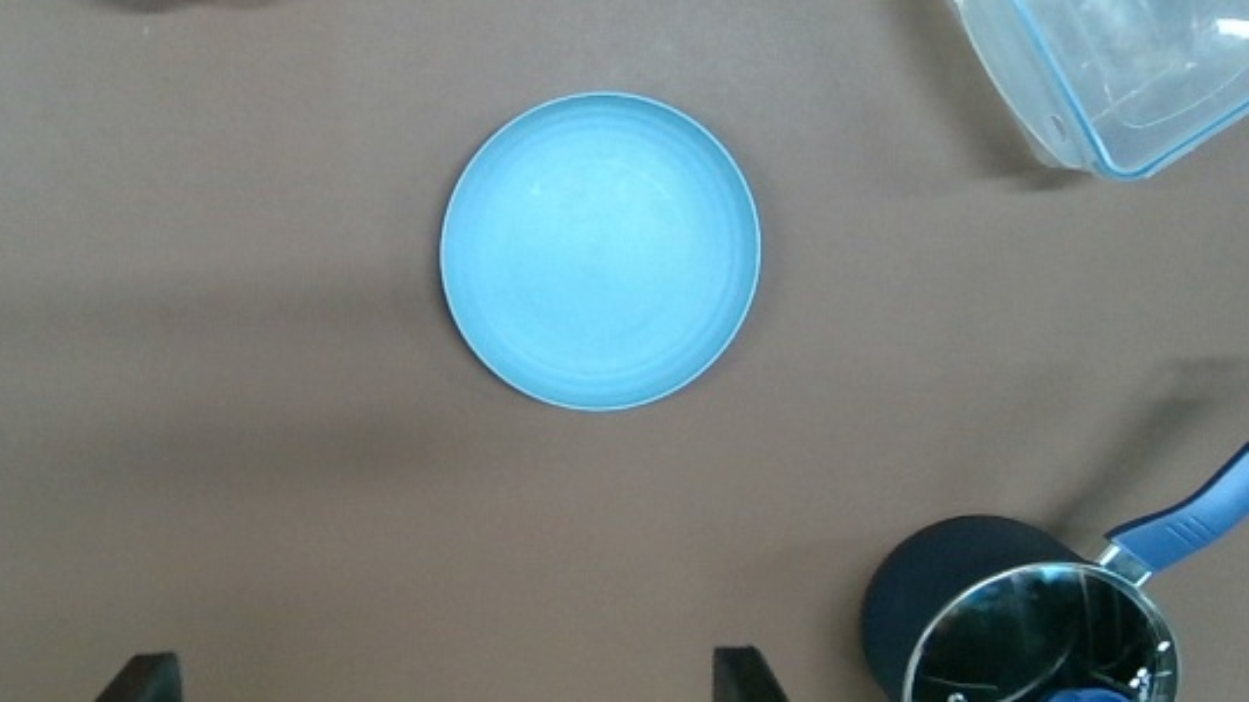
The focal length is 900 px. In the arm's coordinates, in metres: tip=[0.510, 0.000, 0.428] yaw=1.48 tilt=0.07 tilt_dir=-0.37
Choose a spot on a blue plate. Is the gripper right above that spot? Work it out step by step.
Blue plate: pixel (603, 254)
Going straight down, the gripper lands at: (500, 303)
Gap right in the image ≈ 0.067 m
Gap up in the image ≈ 0.030 m
Image right, in the arm's axes = (cos(yaw), sin(yaw)) = (cos(1.48), sin(1.48)) = (0.091, 0.996)
Image up, in the arm's axes = (-sin(yaw), cos(yaw)) = (-0.996, 0.091)
Move = gap right × image right + gap up × image up = 0.067 × (0.091, 0.996) + 0.030 × (-0.996, 0.091) = (-0.024, 0.069) m
Target = tip + move = (0.510, 0.000) + (-0.024, 0.069) = (0.486, 0.069) m
Distance to move = √((-0.024)² + 0.069²) = 0.073 m
Lined up (within 0.02 m)? 0.073 ≥ 0.02, so no
